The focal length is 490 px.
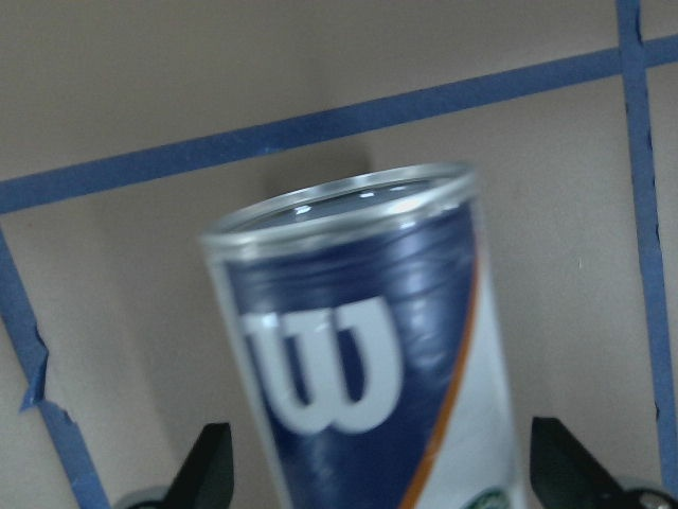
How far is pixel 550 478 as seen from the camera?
132mm

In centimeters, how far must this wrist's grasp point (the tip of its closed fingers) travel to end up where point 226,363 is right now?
6.1

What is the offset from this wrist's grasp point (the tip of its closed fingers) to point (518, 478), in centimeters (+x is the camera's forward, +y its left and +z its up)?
(2.3, -5.4, -2.5)

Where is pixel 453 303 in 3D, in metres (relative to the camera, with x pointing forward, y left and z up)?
(0.141, -0.031, -0.015)

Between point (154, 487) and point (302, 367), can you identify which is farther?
point (154, 487)

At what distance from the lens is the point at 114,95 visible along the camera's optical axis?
0.156 meters

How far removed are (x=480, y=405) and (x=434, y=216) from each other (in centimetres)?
6.3

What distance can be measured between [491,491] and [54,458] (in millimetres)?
153

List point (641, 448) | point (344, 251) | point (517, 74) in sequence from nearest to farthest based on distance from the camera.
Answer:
point (344, 251), point (517, 74), point (641, 448)

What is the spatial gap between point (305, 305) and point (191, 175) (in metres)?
0.068

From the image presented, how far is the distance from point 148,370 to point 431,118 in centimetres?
13.5

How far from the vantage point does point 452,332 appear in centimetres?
14.2

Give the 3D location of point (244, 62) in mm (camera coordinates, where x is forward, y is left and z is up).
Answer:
(161, 33, 62)

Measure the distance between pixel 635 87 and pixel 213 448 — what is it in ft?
0.635

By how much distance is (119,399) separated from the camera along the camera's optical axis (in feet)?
0.572

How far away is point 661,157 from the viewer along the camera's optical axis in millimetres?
194

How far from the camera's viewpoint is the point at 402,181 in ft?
0.548

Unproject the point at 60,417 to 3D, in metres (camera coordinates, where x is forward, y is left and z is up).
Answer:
(0.172, 0.100, -0.059)

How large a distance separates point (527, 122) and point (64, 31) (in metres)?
0.158

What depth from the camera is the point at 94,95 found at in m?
0.155

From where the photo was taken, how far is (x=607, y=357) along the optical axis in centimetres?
20.7

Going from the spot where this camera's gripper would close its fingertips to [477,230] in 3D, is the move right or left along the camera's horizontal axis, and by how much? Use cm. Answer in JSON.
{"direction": "right", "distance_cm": 3.0}

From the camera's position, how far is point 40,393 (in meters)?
0.169

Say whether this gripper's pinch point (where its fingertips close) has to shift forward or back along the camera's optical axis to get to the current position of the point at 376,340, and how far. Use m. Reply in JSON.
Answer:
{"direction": "back", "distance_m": 0.028}

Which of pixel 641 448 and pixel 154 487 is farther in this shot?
pixel 641 448

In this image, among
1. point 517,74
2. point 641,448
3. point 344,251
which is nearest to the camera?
point 344,251

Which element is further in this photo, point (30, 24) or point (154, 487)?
point (154, 487)
